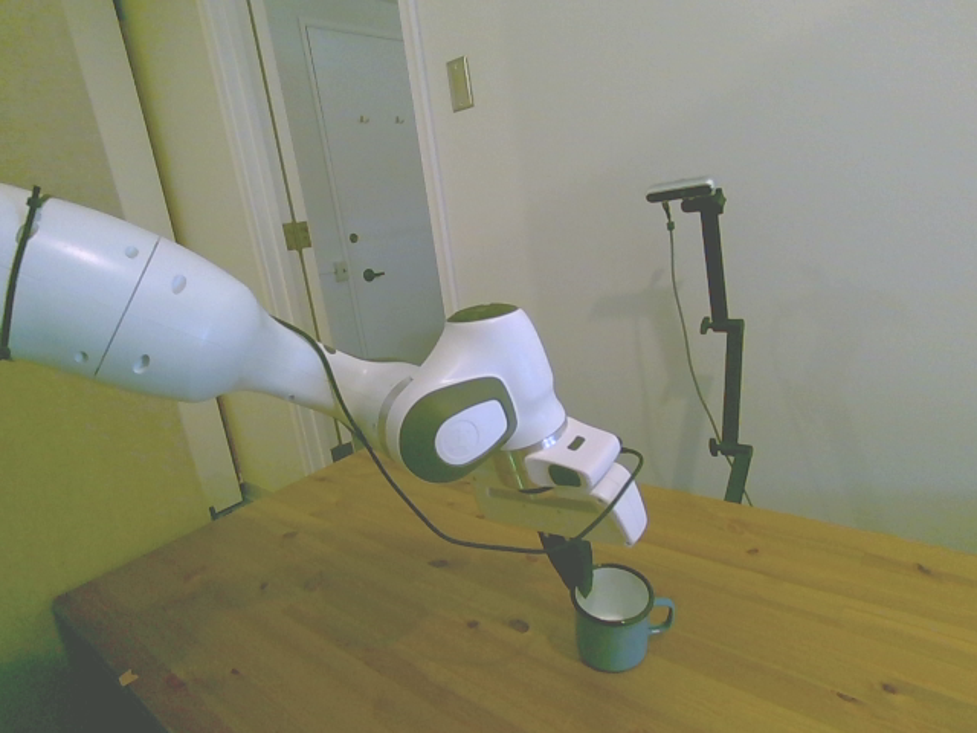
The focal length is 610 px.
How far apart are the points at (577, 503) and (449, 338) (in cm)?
20.8
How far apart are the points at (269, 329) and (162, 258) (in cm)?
11.3
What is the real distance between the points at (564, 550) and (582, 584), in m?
0.04
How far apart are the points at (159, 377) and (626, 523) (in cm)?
40.6
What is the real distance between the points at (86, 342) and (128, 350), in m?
0.02
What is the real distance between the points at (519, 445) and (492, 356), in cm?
9.3
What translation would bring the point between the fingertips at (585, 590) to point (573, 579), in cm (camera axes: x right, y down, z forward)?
-1.6, -1.7, -1.3
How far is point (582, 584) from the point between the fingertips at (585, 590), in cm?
2.7
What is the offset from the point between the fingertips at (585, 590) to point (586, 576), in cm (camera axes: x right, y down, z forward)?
-0.2, -2.3, -2.2
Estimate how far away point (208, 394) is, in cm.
43.8
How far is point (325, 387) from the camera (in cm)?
57.5
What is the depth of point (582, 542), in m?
0.64
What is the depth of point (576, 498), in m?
0.59
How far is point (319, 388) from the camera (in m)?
0.57
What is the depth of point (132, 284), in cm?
38.0
